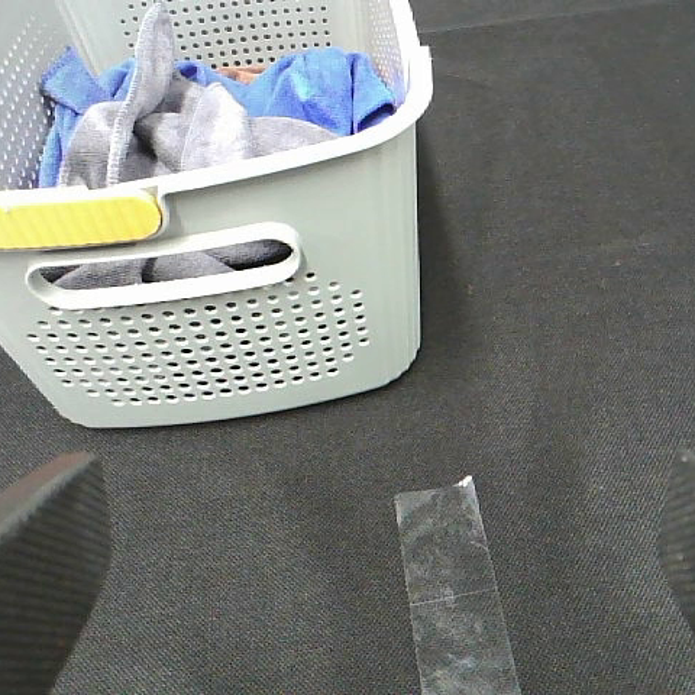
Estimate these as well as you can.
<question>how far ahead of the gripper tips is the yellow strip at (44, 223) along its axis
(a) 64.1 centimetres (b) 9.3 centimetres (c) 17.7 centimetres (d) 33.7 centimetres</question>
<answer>(c) 17.7 centimetres</answer>
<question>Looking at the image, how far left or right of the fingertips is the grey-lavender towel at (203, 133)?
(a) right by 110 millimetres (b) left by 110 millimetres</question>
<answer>(b) left by 110 millimetres</answer>
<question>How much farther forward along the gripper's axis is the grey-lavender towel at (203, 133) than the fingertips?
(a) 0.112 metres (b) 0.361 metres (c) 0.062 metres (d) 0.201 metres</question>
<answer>(b) 0.361 metres</answer>
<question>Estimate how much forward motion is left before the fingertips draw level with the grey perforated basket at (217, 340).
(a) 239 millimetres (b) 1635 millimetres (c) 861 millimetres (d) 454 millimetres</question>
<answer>(a) 239 millimetres</answer>
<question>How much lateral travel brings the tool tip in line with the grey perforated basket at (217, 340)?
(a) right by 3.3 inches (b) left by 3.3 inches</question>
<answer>(b) left by 3.3 inches</answer>
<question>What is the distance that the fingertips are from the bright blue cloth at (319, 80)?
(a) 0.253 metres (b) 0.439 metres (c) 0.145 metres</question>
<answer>(b) 0.439 metres</answer>
